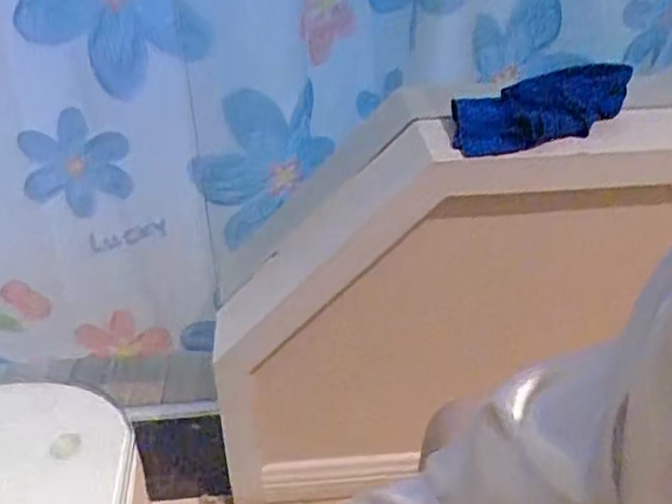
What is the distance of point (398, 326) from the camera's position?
98.7cm

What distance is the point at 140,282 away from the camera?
111.9 cm

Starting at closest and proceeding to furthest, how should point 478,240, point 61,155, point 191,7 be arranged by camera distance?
point 191,7 < point 478,240 < point 61,155

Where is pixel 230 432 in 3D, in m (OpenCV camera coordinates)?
(-0.162, 0.277, 1.032)

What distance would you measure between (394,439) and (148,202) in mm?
551

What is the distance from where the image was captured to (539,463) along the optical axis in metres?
0.295

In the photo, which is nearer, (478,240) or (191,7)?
(191,7)

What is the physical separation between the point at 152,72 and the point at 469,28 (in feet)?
1.776

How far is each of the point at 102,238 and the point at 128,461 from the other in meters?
0.568

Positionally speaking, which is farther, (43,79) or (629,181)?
(43,79)

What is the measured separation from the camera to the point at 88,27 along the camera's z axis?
2.581 ft

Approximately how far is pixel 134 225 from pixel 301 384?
1.186 ft

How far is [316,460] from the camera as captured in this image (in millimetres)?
1097

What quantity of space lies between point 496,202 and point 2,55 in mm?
647

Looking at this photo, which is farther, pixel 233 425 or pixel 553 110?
pixel 233 425

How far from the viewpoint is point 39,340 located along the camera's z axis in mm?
1120

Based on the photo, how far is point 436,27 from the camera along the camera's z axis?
107.0 cm

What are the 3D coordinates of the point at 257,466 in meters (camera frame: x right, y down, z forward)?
(-0.127, 0.345, 1.079)

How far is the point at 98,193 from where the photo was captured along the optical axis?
1.025m

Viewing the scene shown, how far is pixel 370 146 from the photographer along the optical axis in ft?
3.532

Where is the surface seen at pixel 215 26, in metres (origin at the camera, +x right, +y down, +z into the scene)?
(-0.135, -0.252, 0.748)

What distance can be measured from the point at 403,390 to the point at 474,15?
24.32 inches

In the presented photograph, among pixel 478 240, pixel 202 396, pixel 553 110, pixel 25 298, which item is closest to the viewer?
pixel 553 110
